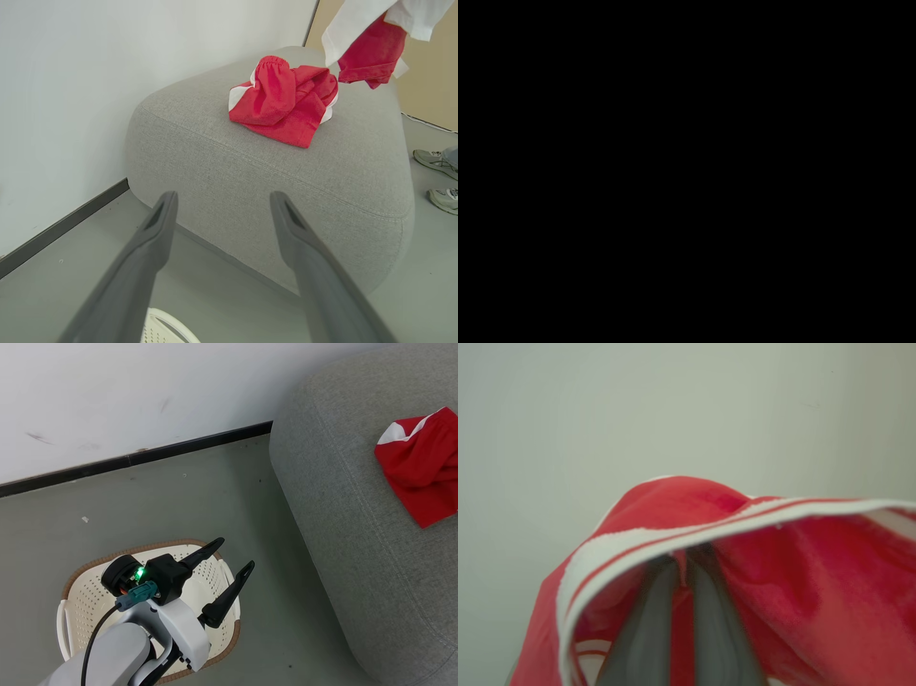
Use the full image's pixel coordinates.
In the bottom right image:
Prompt: Relative to the camera, is the point at (574, 431) nearer than the point at (843, 412)? (Y/N)
Response: Y

Prompt: Is the point at (905, 469) less than 200 centimetres away from where the picture was taken? (Y/N)
Response: Y

Prompt: Estimate the camera's range to the point at (654, 377). Measure in centimeters. Digits only.
Response: 43.4

Prompt: What's the distance from my viewpoint to the point at (738, 473) in centimeters? Digits only.
Response: 59.3

